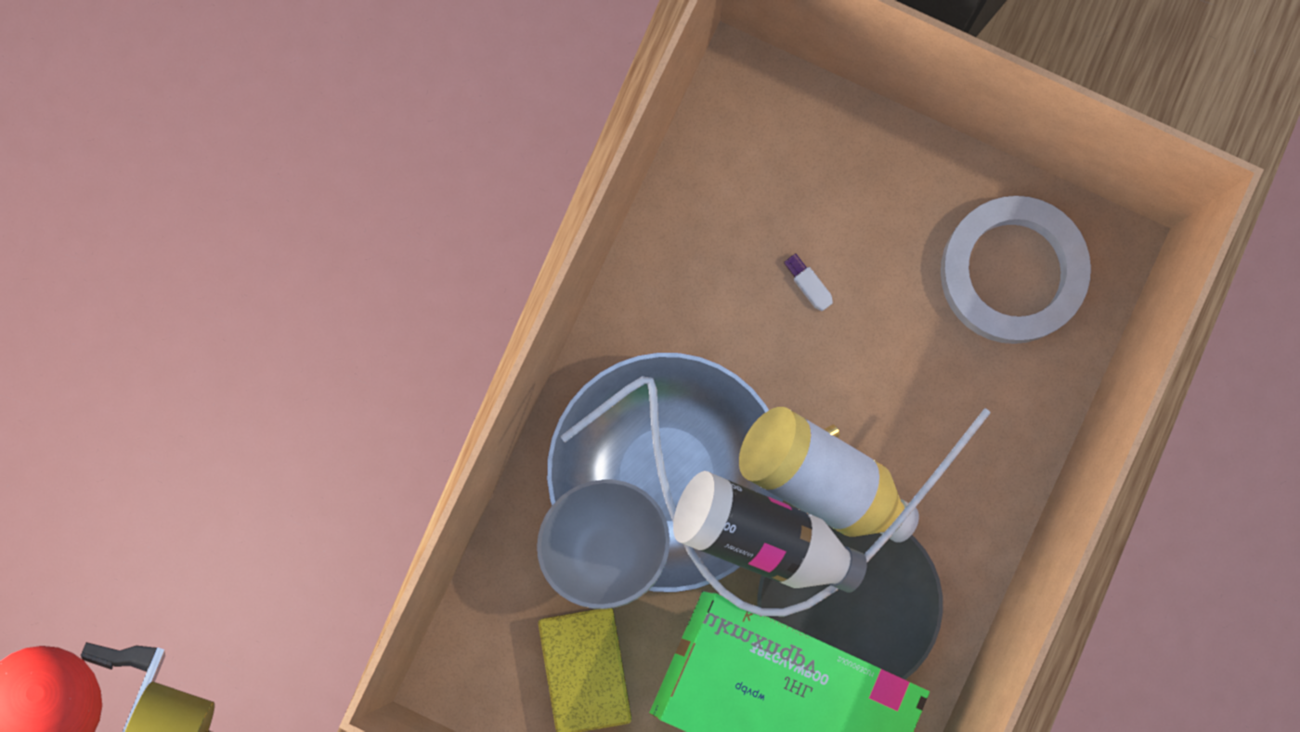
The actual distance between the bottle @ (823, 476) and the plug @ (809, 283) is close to 0.6 feet.
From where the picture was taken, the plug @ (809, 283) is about 5.0 feet away.
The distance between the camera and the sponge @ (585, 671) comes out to 4.8 feet.
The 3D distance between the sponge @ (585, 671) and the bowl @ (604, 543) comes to 0.3 feet.
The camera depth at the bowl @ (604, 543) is 4.8 feet.
